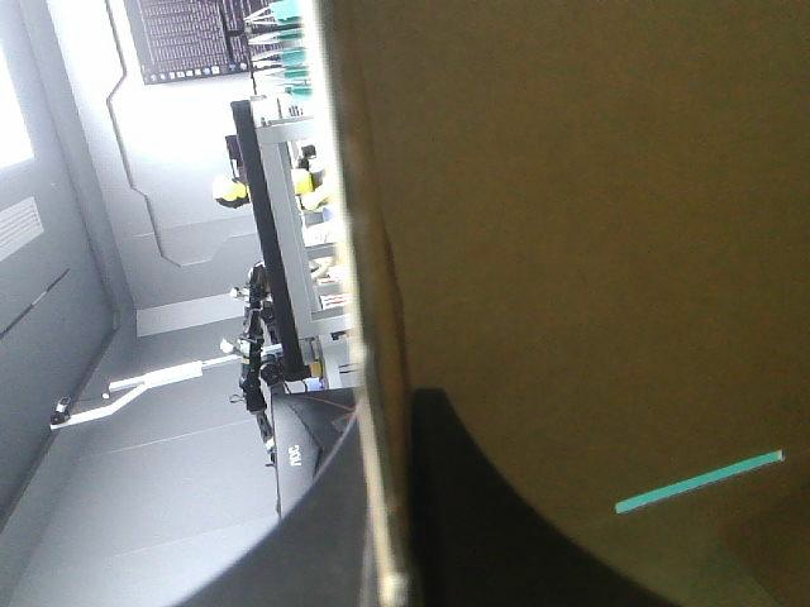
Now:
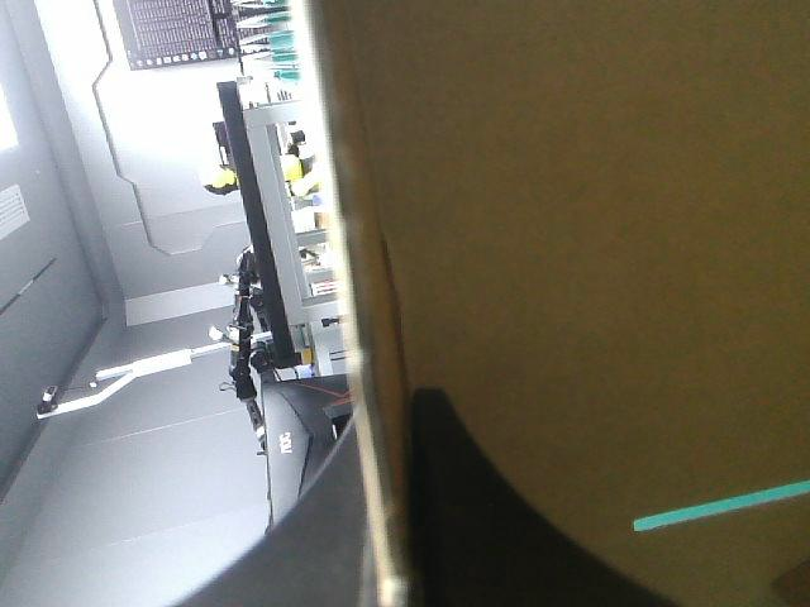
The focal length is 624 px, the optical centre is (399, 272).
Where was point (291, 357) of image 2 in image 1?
[301, 369]
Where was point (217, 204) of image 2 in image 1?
[228, 216]
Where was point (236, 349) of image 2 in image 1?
[246, 362]
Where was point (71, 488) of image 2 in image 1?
[81, 498]
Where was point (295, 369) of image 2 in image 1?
[304, 382]
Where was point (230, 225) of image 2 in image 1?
[241, 237]
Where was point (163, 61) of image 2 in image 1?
[177, 75]
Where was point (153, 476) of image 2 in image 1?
[163, 486]
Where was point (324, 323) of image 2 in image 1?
[334, 336]
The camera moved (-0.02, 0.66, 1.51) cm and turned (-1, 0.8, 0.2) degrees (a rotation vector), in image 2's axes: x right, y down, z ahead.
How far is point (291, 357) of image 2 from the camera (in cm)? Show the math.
Match in image 1: (301, 369)
Lens distortion: small
Without the rotation = (301, 369) rotated by (1, -0.8, -0.2) degrees = (293, 358)
Disparity in x = 293 - 291 = 2 px, too small to triangulate
Depth ≈ 143.4 cm
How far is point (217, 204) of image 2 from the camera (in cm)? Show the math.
Match in image 1: (228, 216)
Lens distortion: small
Without the rotation = (228, 216) rotated by (1, -0.8, -0.2) degrees = (218, 205)
Disparity in x = 218 - 217 = 1 px, too small to triangulate
Depth ≈ 381.4 cm
